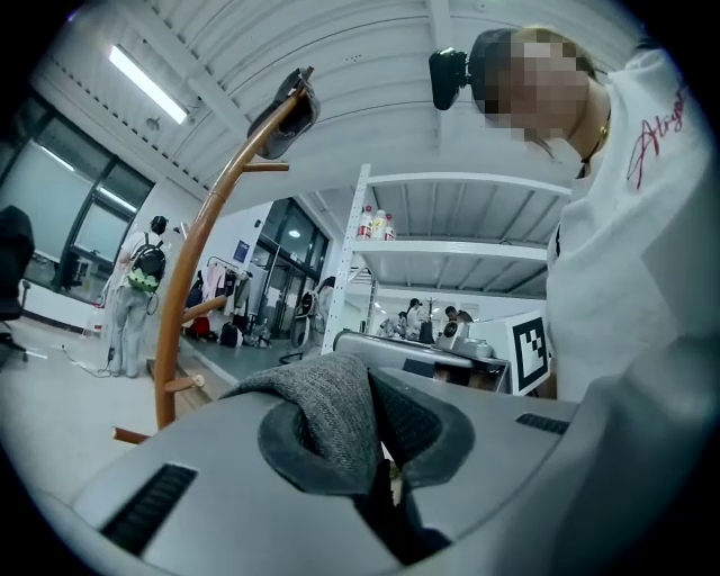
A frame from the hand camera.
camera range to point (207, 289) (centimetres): 238.4
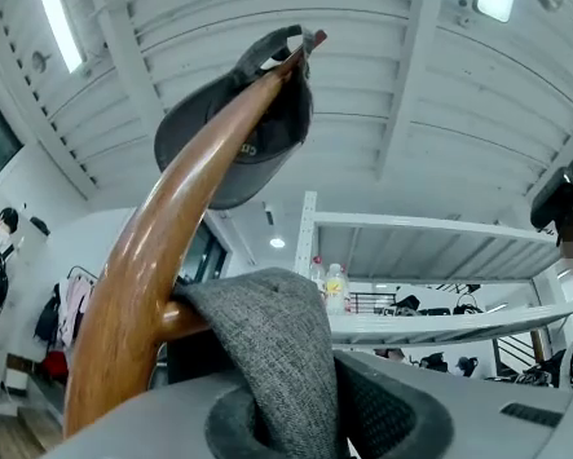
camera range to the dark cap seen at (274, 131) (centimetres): 25.5
